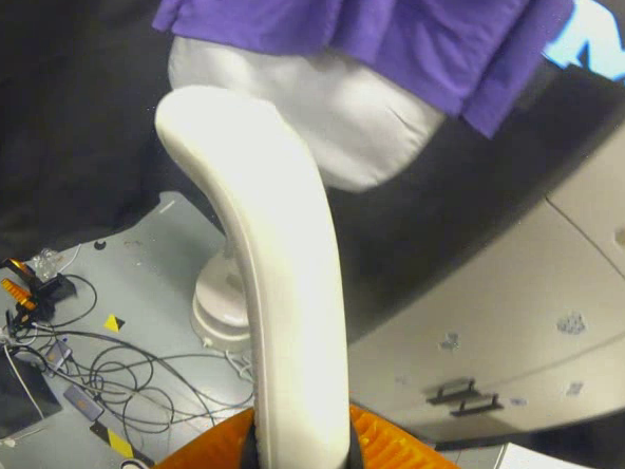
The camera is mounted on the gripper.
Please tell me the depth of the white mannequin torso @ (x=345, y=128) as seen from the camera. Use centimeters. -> About 31.0 centimeters.
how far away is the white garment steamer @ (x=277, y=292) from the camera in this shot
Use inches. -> Roughly 3.8 inches from the viewpoint.
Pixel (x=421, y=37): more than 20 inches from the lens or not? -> Nope.
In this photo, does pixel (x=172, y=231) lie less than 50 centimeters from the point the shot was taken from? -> Nope.
